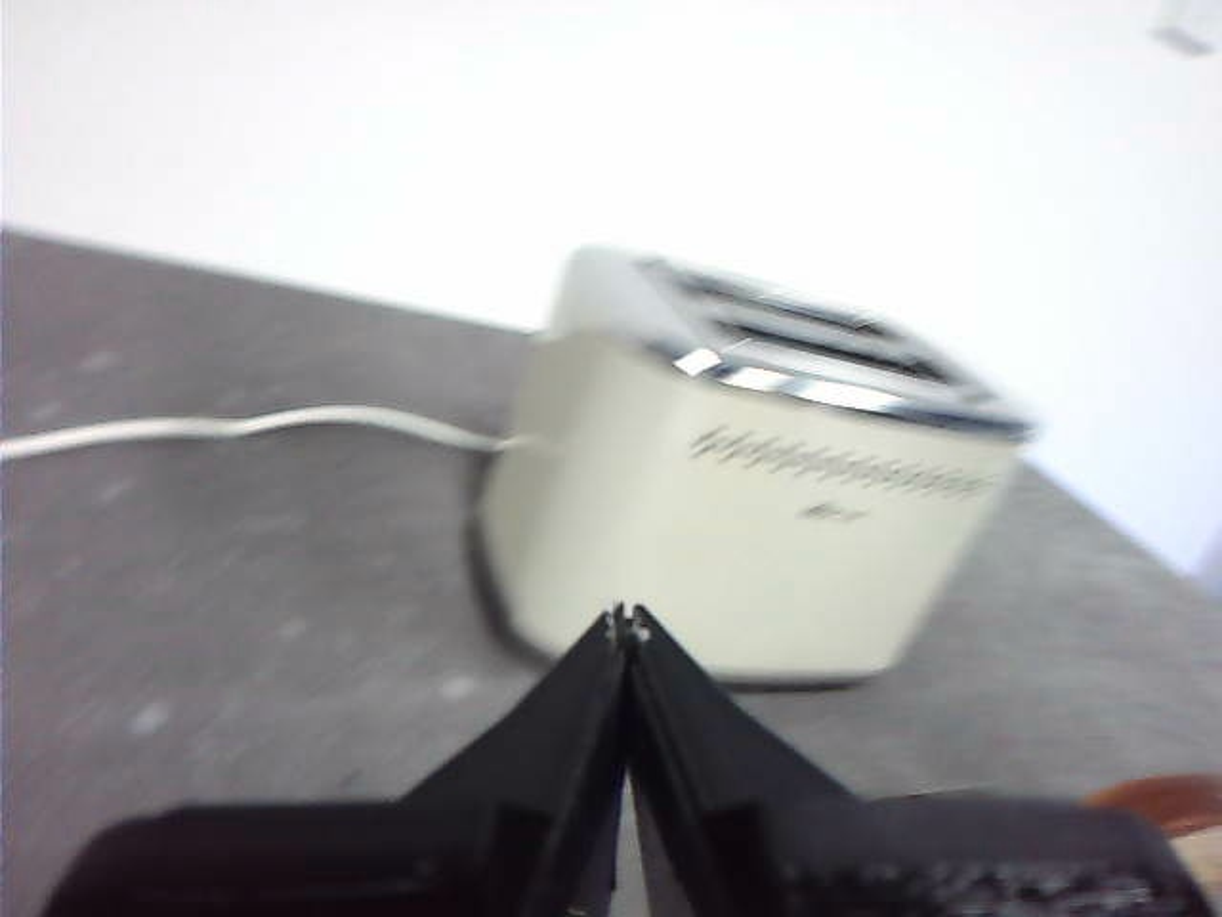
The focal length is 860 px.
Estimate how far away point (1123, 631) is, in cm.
71.3
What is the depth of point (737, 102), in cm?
79.7
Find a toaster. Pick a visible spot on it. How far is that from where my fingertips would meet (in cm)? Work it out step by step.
Where the fingertips would meet: at (624, 634), depth: about 13.3 cm
Toaster: at (739, 457), depth: about 37.0 cm
Ahead = object depth - fingertip depth = 37.0 - 13.3 = 23.7 cm
Right of the fingertips: about 4.9 cm
Down from the fingertips: about -2.8 cm
Total distance = sqrt(ahead^2 + right^2 + down^2) = sqrt(23.7^2 + 4.9^2 + (-2.8)^2) = 24.4 cm
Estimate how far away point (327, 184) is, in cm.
72.0
